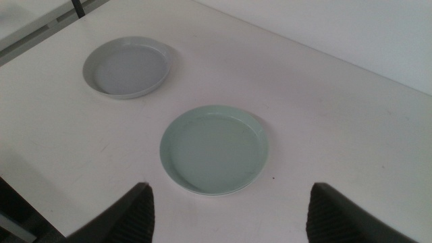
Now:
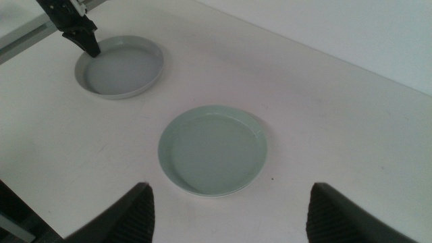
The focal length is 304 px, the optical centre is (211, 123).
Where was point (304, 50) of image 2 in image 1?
[304, 51]
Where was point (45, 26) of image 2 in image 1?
[47, 27]
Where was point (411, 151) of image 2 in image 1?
[411, 151]
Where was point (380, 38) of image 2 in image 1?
[380, 39]
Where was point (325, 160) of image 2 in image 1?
[326, 159]
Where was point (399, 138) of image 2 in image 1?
[399, 137]
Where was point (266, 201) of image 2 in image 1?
[268, 200]
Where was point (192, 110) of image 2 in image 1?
[194, 110]
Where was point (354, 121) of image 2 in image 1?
[354, 121]
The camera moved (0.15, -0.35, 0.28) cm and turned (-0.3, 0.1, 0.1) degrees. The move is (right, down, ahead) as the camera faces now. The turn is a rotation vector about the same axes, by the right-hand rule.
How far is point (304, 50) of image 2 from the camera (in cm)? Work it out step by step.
In image 1: (304, 51)
Lens distortion: small
With the camera's turn undone = (304, 51) rotated by (0.3, -0.1, -0.1) degrees = (303, 49)
Shift in x = 303 - 304 = -1 px, too small to triangulate
Depth ≈ 67.8 cm
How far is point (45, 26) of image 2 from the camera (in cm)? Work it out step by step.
In image 1: (47, 27)
Lens distortion: small
With the camera's turn undone = (47, 27) rotated by (0.3, -0.1, -0.1) degrees = (46, 25)
Shift in x = 46 - 45 = 1 px, too small to triangulate
Depth ≈ 78.4 cm
